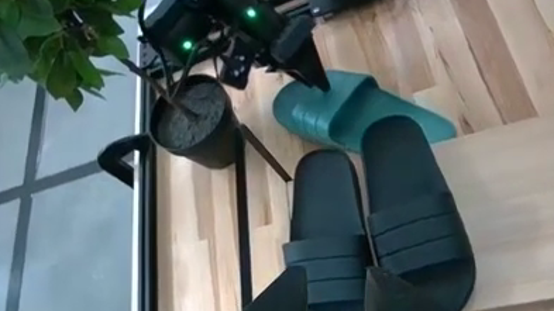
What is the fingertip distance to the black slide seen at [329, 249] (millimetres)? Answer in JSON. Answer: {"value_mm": 364}
